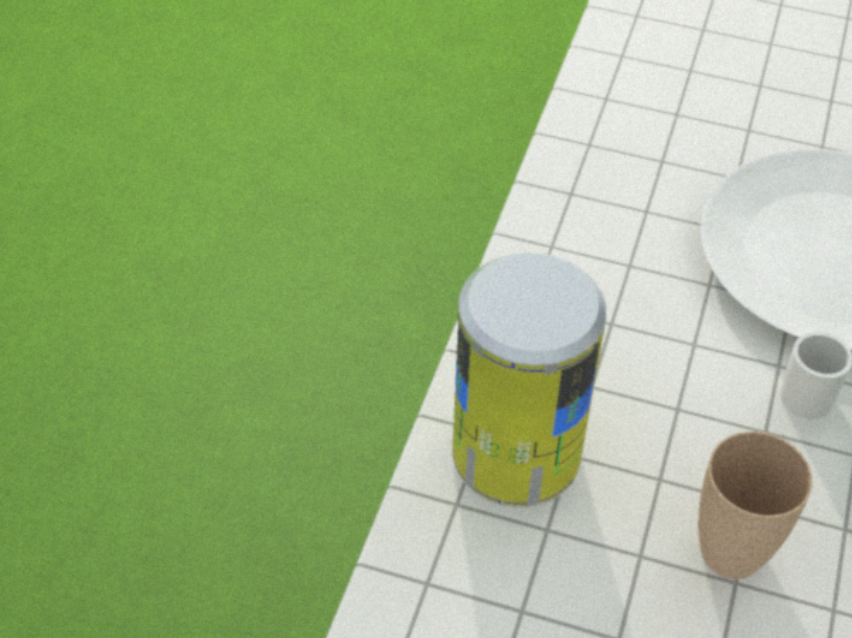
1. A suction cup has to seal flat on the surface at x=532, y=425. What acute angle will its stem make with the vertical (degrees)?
about 90 deg
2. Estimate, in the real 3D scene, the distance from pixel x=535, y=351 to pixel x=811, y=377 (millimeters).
about 183 mm
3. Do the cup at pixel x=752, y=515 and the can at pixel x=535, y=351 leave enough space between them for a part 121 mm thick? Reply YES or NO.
NO
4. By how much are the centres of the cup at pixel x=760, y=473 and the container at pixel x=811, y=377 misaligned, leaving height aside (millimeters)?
about 110 mm
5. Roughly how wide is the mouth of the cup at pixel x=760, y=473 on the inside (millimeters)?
about 44 mm
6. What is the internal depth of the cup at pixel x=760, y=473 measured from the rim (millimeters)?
about 66 mm
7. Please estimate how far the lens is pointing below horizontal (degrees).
about 49 deg
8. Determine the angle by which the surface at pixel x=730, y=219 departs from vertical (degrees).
about 69 deg
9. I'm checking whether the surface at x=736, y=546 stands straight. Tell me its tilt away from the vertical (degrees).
about 5 deg
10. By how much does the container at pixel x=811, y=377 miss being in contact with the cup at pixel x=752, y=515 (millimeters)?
about 72 mm
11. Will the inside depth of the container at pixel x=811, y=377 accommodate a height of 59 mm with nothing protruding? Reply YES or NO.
NO
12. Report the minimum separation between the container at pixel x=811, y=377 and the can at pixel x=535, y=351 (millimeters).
about 114 mm
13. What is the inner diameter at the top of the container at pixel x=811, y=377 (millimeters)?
about 26 mm
